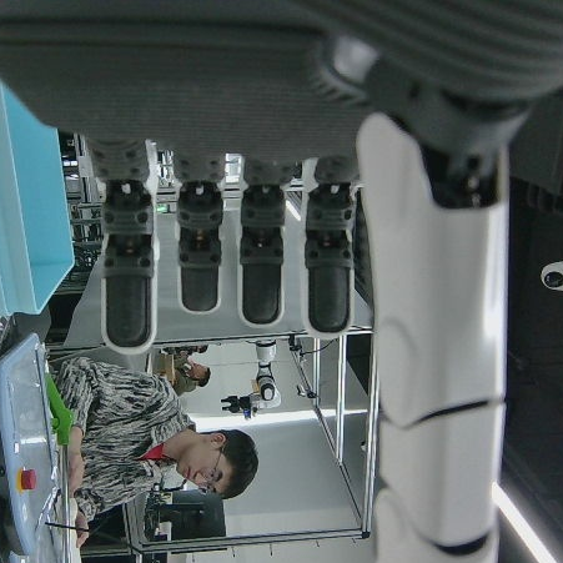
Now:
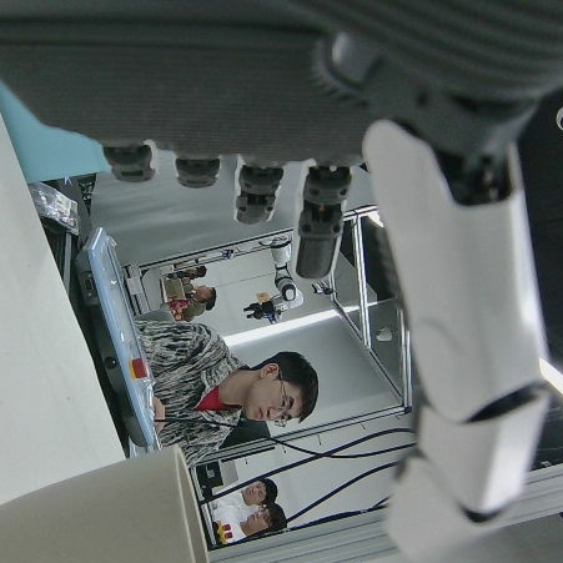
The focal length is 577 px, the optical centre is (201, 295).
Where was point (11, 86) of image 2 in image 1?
on the gripper
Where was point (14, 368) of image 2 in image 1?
out of view
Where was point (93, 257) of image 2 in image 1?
[1, 370]
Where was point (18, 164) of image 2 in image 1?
out of view
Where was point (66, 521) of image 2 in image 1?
out of view
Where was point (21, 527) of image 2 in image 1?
out of view
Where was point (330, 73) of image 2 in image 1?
on the gripper
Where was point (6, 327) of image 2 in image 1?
out of view
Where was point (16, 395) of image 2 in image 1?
out of view
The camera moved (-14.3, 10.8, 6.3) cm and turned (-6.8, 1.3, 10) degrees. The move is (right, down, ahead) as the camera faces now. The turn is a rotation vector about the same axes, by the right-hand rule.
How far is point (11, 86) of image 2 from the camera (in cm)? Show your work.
In image 1: it moves with the camera, so can't triangulate
Depth ≈ 8.2 cm
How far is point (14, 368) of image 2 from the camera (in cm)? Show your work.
In image 1: out of view, so can't triangulate
Depth ≈ 38.6 cm
